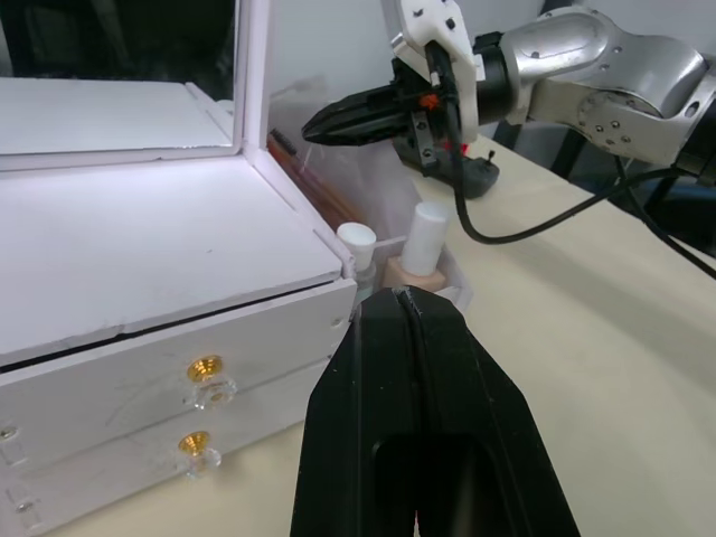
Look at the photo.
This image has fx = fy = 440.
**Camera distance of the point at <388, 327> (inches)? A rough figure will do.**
Approx. 3 in.

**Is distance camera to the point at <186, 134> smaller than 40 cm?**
Yep.

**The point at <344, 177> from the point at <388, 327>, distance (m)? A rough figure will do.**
Approx. 0.32 m.

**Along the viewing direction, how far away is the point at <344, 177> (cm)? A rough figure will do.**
Approx. 38 cm.

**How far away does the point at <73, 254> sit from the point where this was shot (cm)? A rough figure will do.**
Approx. 18 cm.

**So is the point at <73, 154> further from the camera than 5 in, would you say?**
Yep.

